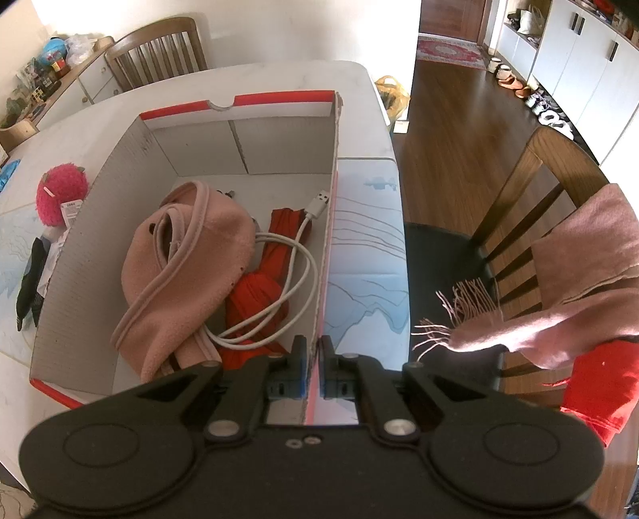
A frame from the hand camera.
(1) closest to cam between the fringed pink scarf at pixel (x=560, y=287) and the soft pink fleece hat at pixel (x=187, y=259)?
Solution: soft pink fleece hat
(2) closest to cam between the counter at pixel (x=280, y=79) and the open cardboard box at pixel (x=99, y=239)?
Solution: open cardboard box
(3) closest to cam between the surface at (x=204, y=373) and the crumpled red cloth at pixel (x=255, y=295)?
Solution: surface at (x=204, y=373)
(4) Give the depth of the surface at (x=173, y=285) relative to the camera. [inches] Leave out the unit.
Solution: 7.9
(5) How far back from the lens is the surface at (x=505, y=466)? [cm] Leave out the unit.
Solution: 3.7
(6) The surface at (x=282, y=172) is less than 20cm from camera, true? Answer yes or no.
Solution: No.
